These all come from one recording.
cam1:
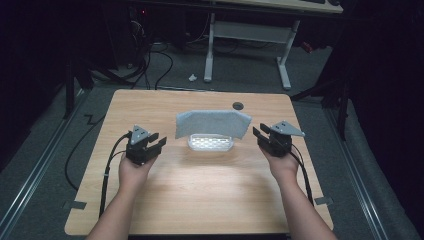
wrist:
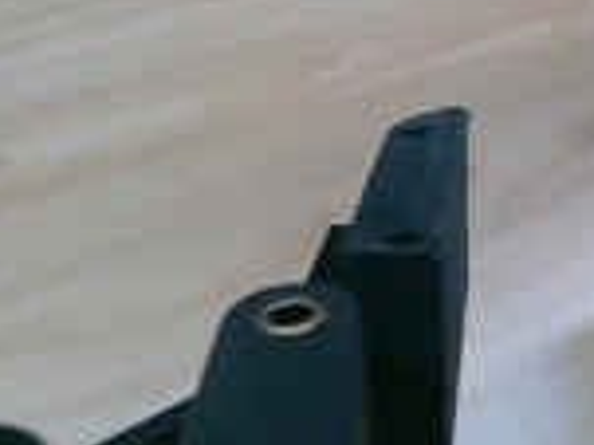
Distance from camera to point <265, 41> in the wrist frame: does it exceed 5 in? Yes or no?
Yes
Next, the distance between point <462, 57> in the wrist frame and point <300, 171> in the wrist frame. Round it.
3 in
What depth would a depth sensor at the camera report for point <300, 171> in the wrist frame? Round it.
10 in or so.
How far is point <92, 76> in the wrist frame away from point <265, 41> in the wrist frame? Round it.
That's roughly 2 in.
